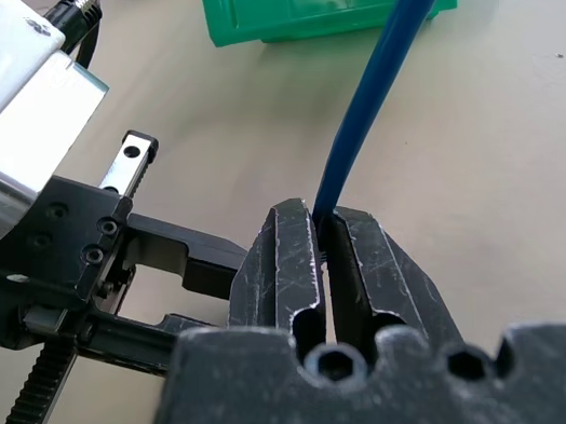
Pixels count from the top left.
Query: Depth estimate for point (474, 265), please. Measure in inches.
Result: Looks like 5.6 inches.
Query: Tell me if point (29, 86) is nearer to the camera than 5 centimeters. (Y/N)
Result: N
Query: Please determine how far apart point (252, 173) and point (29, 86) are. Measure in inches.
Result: Straight line: 5.0 inches.
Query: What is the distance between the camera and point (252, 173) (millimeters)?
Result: Point (252, 173) sits about 202 millimeters away.
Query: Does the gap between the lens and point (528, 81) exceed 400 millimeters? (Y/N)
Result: N
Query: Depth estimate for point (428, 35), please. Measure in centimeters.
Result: It's 19.6 centimeters away.
